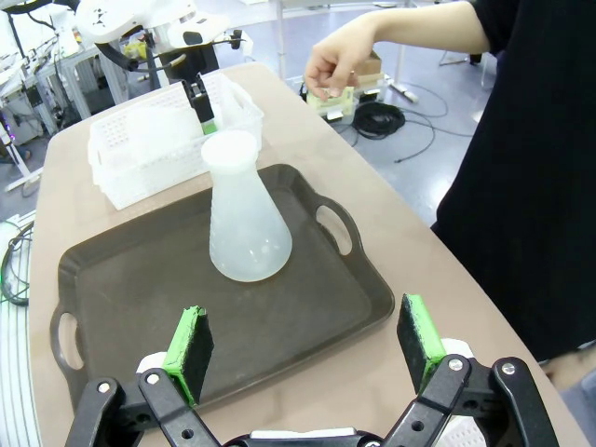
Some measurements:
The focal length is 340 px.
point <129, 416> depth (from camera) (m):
0.082
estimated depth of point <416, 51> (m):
2.870
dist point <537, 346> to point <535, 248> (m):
0.173
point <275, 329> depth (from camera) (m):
0.369
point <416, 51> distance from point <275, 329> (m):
3.360
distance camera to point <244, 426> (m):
0.303
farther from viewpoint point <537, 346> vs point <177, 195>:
point <177, 195>
